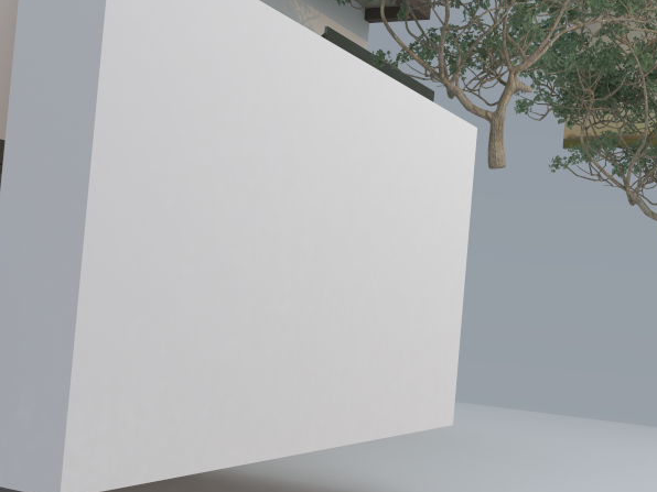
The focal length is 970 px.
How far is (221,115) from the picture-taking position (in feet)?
15.5

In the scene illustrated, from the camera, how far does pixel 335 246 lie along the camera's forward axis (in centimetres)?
577

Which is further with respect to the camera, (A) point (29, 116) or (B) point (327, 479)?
(B) point (327, 479)

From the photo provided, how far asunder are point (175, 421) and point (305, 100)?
1.93 metres

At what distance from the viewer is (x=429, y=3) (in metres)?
10.7

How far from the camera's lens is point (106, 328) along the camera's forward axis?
13.4ft

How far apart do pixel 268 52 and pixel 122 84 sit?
113cm

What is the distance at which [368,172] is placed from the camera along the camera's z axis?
6.10 meters

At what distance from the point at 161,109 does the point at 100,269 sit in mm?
779

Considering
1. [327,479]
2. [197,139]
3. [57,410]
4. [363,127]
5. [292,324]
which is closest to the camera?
[57,410]

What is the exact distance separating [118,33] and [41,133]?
52 centimetres

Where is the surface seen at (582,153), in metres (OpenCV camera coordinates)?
(4.80, -1.75, 18.20)

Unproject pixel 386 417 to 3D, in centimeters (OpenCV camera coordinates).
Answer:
(39, 116, 649)

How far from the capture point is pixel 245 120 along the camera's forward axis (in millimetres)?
4908

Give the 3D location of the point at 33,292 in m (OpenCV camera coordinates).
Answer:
(-1.21, 0.19, 4.07)

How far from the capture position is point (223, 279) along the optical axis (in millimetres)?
4802

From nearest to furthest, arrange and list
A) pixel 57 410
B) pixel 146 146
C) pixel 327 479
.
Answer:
pixel 57 410, pixel 146 146, pixel 327 479

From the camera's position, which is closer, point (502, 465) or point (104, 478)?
point (104, 478)

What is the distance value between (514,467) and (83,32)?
281 inches

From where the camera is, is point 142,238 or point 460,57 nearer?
point 142,238

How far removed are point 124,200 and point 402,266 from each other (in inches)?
111

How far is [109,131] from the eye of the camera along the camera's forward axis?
407 centimetres

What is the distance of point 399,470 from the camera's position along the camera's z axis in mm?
9068
